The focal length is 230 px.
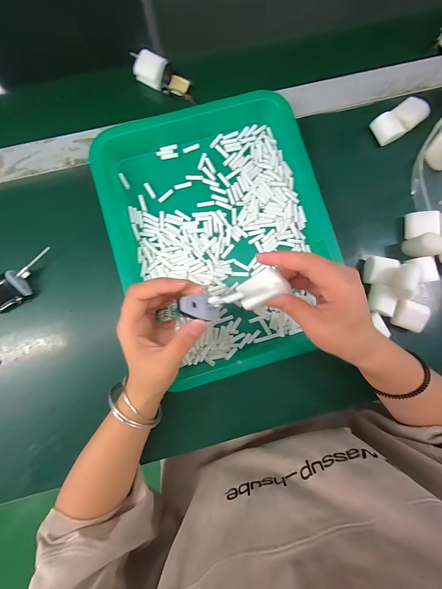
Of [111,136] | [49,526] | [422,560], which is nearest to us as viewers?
[422,560]

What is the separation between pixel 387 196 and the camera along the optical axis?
33.3cm

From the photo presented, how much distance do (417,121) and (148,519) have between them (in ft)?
1.894

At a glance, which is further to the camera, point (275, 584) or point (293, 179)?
point (293, 179)

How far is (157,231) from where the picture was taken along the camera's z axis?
0.305 meters

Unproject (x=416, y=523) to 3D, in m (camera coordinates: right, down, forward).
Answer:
(0.131, 0.153, 0.157)

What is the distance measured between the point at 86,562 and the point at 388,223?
500 millimetres

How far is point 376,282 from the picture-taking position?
0.977 feet

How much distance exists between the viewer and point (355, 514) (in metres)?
0.182

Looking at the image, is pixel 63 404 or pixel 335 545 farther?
pixel 63 404

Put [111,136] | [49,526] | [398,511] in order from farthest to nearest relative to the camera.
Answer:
[111,136]
[49,526]
[398,511]

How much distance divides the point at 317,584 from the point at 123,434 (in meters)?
0.193

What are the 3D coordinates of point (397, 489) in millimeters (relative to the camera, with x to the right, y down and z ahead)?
(136, 150, 181)

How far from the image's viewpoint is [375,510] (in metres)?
0.177

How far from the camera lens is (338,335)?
189 millimetres

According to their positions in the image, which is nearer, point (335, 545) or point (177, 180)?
point (335, 545)

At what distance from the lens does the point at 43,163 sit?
0.321m

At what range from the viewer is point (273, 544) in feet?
0.597

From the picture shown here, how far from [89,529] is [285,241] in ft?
1.211

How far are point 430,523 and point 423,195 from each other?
36.8 centimetres

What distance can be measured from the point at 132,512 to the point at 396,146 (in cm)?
54.6

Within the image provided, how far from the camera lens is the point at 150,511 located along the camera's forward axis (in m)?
0.250

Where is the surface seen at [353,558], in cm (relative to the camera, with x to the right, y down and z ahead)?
(8.9, 17.7, 15.7)
